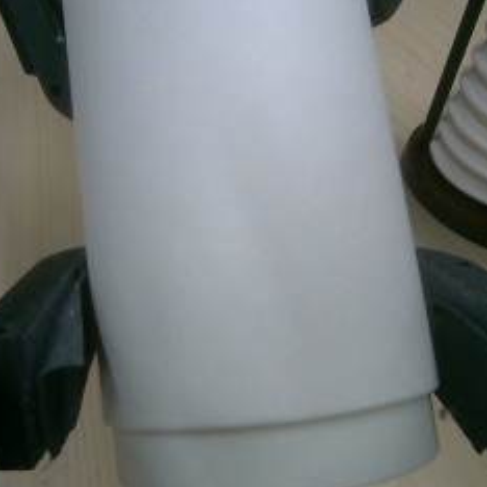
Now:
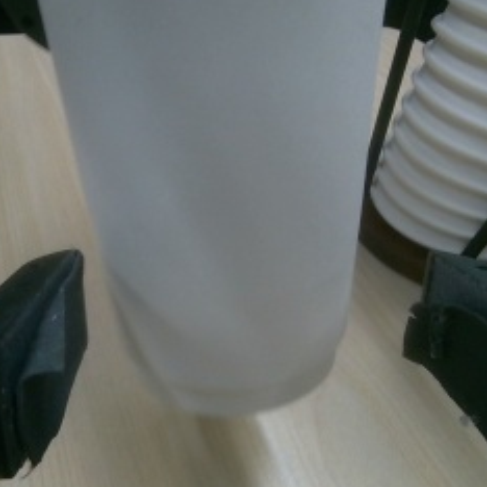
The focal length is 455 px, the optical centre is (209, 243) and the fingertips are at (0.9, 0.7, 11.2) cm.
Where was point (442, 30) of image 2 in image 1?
out of view
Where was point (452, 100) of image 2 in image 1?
out of view
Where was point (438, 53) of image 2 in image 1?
out of view
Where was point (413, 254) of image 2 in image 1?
[467, 211]
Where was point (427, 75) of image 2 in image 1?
out of view
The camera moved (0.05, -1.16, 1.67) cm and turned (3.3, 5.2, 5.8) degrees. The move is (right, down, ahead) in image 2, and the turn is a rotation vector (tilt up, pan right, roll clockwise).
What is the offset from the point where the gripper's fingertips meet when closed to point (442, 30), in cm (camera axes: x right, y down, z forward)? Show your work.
In image 1: out of view, so can't triangulate
Estimated depth ≈ 18.4 cm
Right of the camera = (x − centre x) × depth ÷ focal length = (442 − 209) × 18.4 ÷ 455 = 9.4 cm
Down from the camera = (y − centre y) × depth ÷ focal length = (30 − 243) × 18.4 ÷ 455 = -8.6 cm
Offset = (right, down, depth) − fingertips = (9.4, -8.6, 18.4) − (0.9, 0.7, 11.2) = (8.5, -9.3, 7.2) cm
Between the fingers? no
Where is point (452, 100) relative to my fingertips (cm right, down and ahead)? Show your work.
In image 1: out of view, so can't triangulate
Estimated depth ≈ 18.5 cm
Right of the camera = (x − centre x) × depth ÷ focal length = (452 − 209) × 18.5 ÷ 455 = 9.9 cm
Down from the camera = (y − centre y) × depth ÷ focal length = (100 − 243) × 18.5 ÷ 455 = -5.8 cm
Offset = (right, down, depth) − fingertips = (9.9, -5.8, 18.5) − (0.9, 0.7, 11.2) = (9.0, -6.5, 7.3) cm
Between the fingers? no
